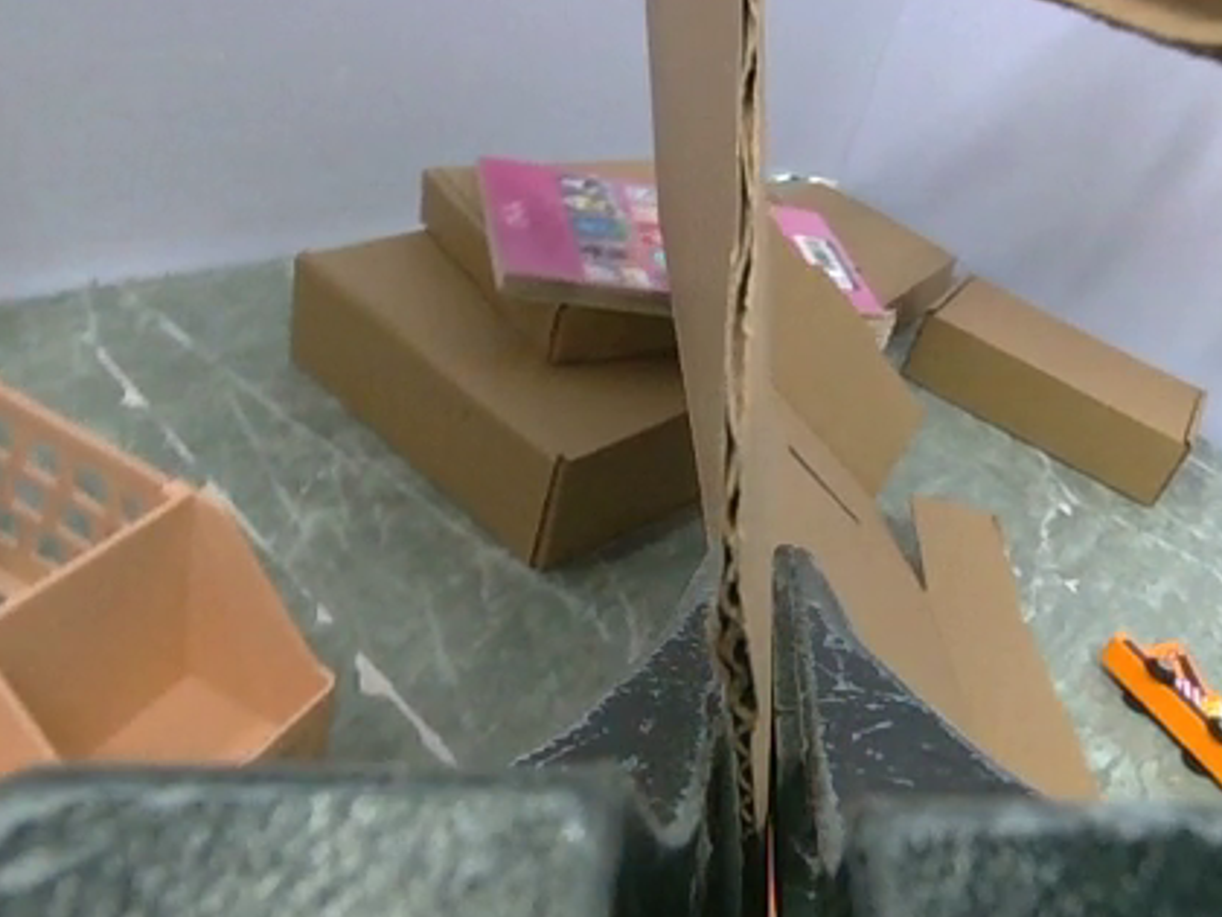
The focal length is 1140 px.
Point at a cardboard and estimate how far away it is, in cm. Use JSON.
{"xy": [1109, 414], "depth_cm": 70.4}
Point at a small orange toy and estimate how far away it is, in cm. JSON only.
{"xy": [1162, 682], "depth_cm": 55.3}
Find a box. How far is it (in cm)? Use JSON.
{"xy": [565, 333], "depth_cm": 52.7}
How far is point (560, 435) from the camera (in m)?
0.489
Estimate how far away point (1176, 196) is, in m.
0.843
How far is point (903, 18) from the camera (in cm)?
95.3
